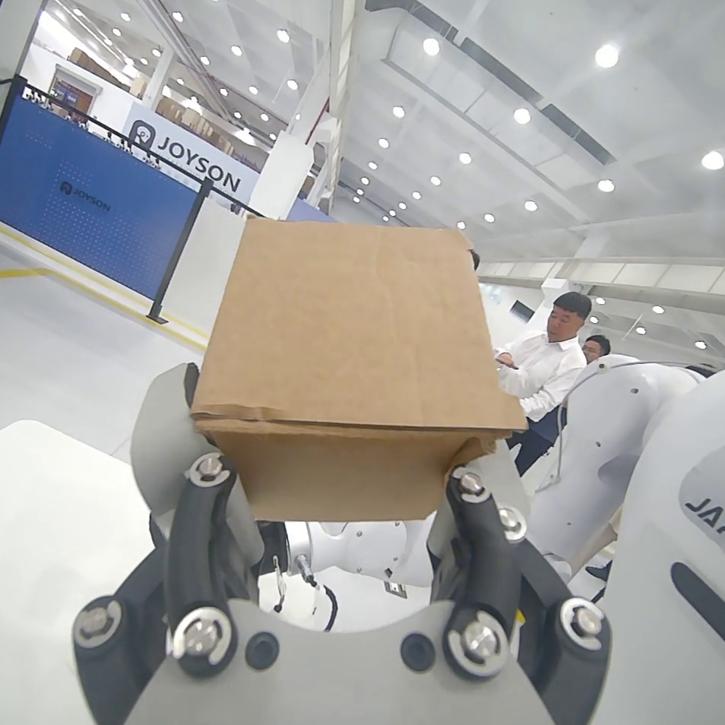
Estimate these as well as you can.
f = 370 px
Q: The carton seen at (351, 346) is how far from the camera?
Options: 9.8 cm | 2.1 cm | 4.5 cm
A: 9.8 cm
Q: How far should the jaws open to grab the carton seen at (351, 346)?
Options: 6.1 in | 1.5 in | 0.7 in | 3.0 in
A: 3.0 in
